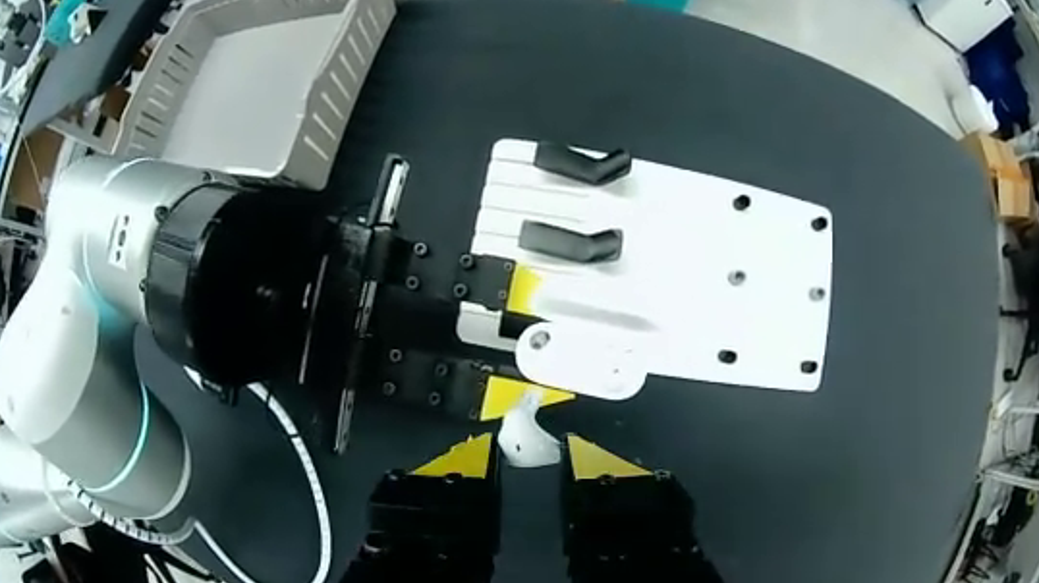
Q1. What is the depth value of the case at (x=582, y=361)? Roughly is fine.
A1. 15cm

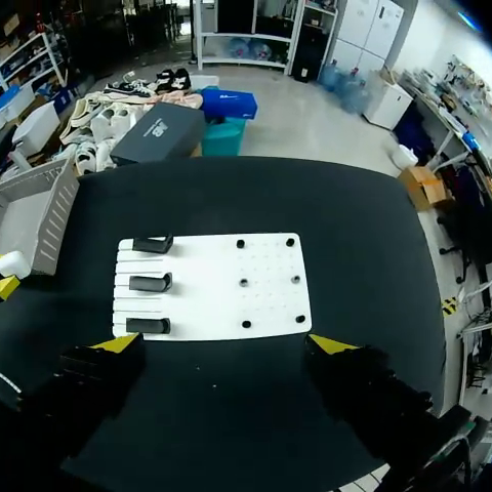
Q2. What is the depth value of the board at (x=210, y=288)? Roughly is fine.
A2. 31cm

